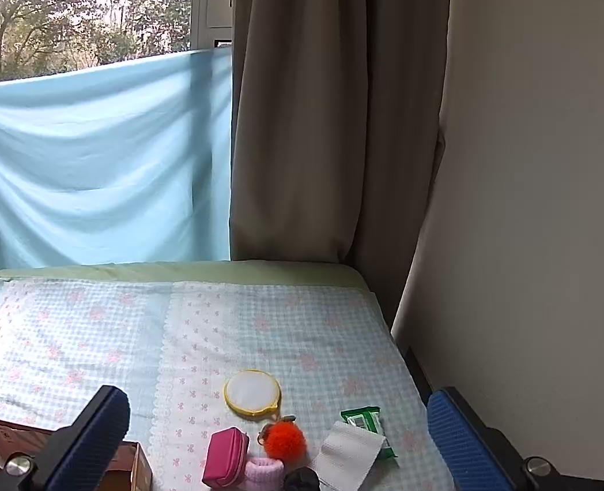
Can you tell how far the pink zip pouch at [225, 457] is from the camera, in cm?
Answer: approximately 46.2 centimeters
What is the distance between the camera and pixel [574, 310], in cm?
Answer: approximately 45.2 centimeters
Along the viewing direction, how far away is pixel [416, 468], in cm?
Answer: approximately 51.0 centimeters
